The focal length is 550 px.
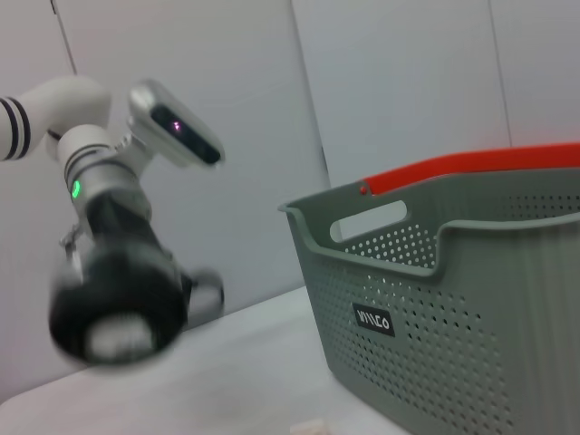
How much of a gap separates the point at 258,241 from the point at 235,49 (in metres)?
0.321

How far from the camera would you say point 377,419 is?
0.506 meters

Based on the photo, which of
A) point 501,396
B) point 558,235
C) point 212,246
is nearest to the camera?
point 558,235

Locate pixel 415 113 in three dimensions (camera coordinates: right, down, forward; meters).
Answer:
(0.162, -0.143, 0.746)

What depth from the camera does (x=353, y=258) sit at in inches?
17.80

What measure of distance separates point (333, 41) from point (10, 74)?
1.559ft

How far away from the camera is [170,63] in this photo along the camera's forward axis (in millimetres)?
868

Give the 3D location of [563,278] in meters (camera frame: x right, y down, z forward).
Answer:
(0.144, 0.032, 0.299)

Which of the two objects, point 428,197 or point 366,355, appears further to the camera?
point 428,197

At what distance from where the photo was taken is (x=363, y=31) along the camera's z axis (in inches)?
31.23

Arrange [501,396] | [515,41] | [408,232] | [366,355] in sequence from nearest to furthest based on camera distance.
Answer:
[501,396]
[366,355]
[515,41]
[408,232]

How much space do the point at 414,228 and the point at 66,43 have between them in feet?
1.868

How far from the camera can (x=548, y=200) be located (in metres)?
0.575

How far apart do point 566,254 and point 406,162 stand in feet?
1.656

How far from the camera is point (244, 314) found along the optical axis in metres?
0.893

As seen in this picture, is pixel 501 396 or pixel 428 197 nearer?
pixel 501 396

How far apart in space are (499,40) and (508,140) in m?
0.110

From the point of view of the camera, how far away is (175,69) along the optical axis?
2.858 ft

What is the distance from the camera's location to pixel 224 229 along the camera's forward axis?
0.918 metres

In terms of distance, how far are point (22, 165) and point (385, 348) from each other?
0.611m

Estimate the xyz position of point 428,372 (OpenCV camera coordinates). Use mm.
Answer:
(99, 115, 413)

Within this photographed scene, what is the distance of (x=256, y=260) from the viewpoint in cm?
94.1

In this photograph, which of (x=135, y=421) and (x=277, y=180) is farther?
(x=277, y=180)
